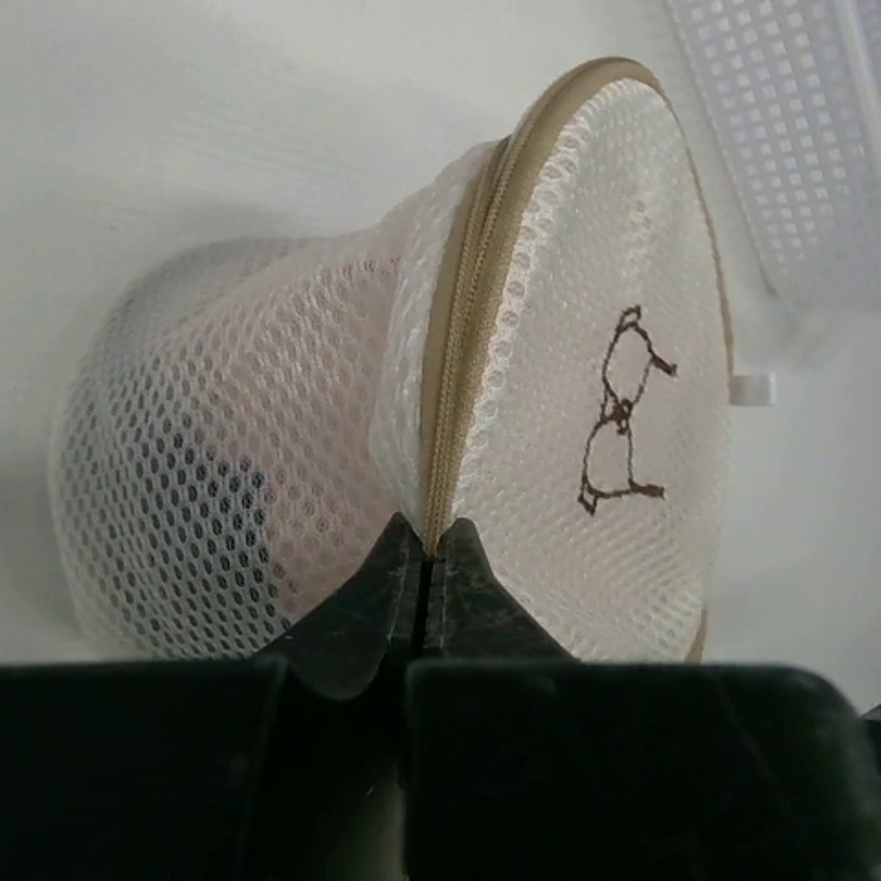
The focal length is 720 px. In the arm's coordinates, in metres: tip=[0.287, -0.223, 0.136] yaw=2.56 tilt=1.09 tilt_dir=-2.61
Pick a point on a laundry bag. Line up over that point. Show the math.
Laundry bag: pixel (270, 412)
Spot straight below the gripper: (209, 509)
Offset right in the image: about -0.018 m (measured in the arm's xy plane; from this camera angle, the point appears right of the landing spot)
Offset up in the image: about 0.027 m
Image right, in the arm's axes = (cos(yaw), sin(yaw)) = (cos(2.56), sin(2.56)) = (-0.836, 0.549)
Image up, in the arm's axes = (-sin(yaw), cos(yaw)) = (-0.549, -0.836)
Move = offset right * image right + offset up * image up = -0.018 * (-0.836, 0.549) + 0.027 * (-0.549, -0.836) = (0.000, -0.032) m
Goal = tip + move = (0.287, -0.223) + (0.000, -0.032) = (0.287, -0.255) m
Distance to move = sqrt(0.000^2 + (-0.032)^2) = 0.032 m
Lined up before moving (within 0.02 m)? 0.032 >= 0.02, so no
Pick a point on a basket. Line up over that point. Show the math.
Basket: pixel (867, 118)
Spot straight below the gripper: (209, 509)
Offset right in the image: about 0.291 m
Offset up in the image: about 0.189 m
Image right, in the arm's axes = (cos(yaw), sin(yaw)) = (cos(2.56), sin(2.56)) = (-0.836, 0.549)
Image up, in the arm's axes = (-sin(yaw), cos(yaw)) = (-0.549, -0.836)
Move = offset right * image right + offset up * image up = 0.291 * (-0.836, 0.549) + 0.189 * (-0.549, -0.836) = (-0.347, 0.002) m
Goal = tip + move = (0.287, -0.223) + (-0.347, 0.002) = (-0.060, -0.221) m
Distance to move = sqrt((-0.347)^2 + 0.002^2) = 0.347 m
Lined up before moving (within 0.02 m)? 0.347 >= 0.02, so no
